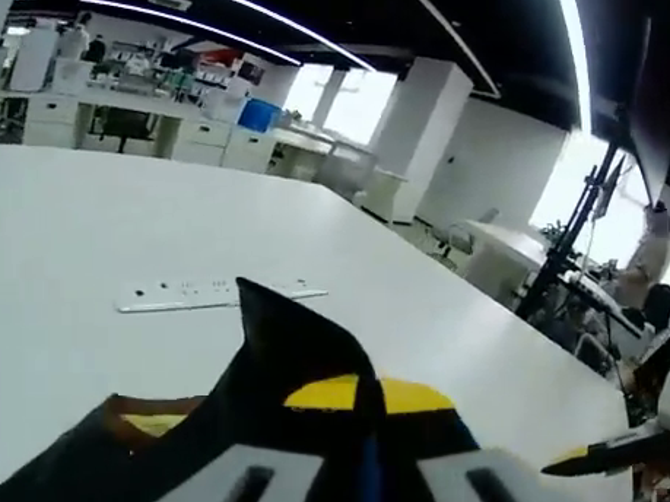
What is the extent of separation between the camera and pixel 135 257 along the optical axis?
13.16 inches

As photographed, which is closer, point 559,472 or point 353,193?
point 559,472

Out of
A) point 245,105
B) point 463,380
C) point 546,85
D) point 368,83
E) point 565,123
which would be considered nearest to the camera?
point 463,380

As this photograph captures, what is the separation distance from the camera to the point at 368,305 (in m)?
0.46

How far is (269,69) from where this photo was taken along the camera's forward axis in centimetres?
545.9

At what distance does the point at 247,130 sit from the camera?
7.031 feet

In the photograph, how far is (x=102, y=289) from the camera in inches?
10.30

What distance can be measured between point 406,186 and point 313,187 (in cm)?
338.8

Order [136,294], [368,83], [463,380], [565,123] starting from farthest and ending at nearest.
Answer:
1. [368,83]
2. [565,123]
3. [463,380]
4. [136,294]

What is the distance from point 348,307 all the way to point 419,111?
414.0 centimetres

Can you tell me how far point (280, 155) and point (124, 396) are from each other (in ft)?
10.48

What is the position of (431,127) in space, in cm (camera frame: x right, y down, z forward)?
(131.0, -172.0, 386.9)

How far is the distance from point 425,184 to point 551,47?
9.031 ft

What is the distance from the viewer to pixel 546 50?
2.24m

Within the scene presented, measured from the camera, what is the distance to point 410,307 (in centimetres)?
49.8

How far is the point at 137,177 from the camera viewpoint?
1.818 feet

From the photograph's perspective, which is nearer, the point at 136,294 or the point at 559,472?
the point at 559,472

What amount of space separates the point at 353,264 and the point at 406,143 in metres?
3.89

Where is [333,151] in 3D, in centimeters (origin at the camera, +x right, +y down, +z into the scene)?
(-2.3, -89.8, 266.6)

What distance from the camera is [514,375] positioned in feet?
1.28

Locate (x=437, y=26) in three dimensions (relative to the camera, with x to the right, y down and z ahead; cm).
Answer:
(121.6, -285.0, 296.5)

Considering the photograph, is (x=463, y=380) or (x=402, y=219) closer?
(x=463, y=380)

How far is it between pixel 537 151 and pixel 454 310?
459.3cm
